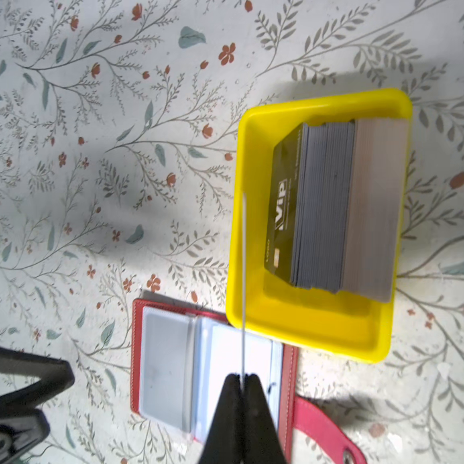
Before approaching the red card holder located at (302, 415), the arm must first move 4 cm right and 10 cm down.
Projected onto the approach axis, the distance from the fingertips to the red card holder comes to 6 cm.
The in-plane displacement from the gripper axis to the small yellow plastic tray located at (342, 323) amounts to 6 cm right and 3 cm down.
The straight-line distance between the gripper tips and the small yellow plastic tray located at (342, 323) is 9 cm.
